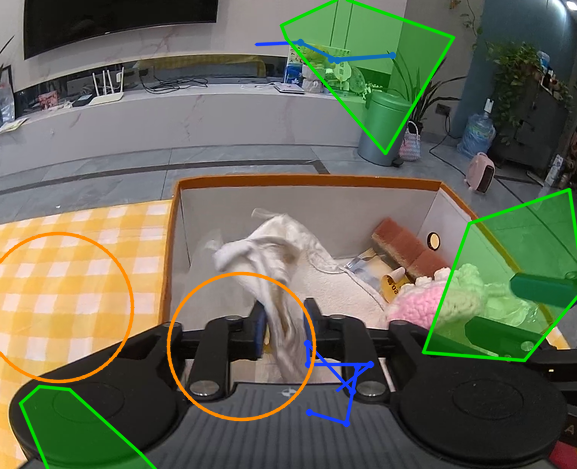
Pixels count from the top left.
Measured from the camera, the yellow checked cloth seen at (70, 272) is 27 cm away.
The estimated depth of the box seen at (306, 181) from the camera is 26 cm.
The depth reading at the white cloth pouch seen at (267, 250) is 14 cm.
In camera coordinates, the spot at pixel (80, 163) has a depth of 127 cm.
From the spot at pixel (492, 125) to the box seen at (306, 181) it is 252 cm.
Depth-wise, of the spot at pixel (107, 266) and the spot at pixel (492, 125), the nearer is the spot at pixel (107, 266).
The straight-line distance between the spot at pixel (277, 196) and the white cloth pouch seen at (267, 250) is 13 cm.
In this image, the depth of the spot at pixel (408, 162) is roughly 170 cm.
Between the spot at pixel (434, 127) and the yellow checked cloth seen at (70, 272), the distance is 253 cm.
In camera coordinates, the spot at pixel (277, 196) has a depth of 27 cm.
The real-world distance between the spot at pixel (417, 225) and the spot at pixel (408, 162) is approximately 157 cm.
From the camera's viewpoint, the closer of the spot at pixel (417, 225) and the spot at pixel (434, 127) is the spot at pixel (417, 225).
